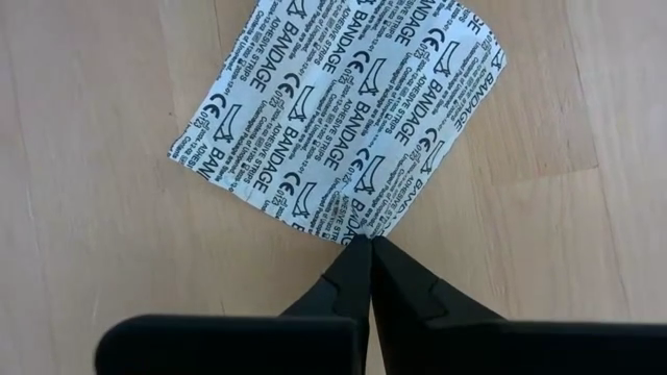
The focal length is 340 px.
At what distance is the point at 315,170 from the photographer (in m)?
0.107

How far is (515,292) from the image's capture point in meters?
0.111

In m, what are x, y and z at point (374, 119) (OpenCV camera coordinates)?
(0.012, -0.023, 0.107)

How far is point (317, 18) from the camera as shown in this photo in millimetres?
107

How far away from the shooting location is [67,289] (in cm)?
9.9

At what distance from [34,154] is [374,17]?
0.369 ft

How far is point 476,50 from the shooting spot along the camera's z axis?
0.110m

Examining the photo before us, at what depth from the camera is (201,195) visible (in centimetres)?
10.4

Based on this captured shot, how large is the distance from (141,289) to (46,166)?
47 mm

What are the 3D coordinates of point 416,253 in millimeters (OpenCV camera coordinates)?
(26, 20, 109)

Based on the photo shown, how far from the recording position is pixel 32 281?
9.9cm

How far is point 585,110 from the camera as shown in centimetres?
11.6

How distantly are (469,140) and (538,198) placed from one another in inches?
1.21

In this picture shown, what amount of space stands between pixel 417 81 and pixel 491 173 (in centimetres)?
3.9
